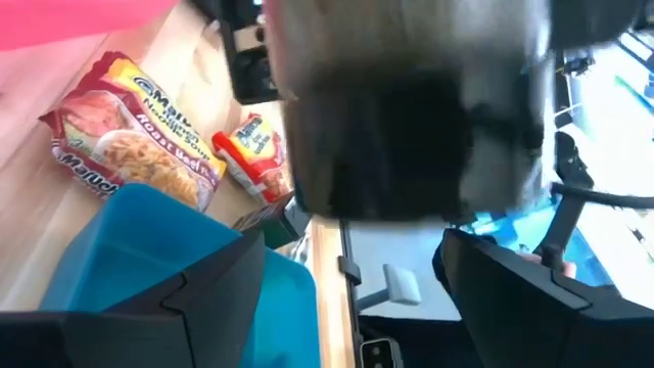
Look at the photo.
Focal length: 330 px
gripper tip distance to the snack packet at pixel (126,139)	194 mm
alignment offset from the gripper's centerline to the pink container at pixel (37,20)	left: 201 mm, up: 84 mm
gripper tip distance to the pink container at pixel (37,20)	259 mm
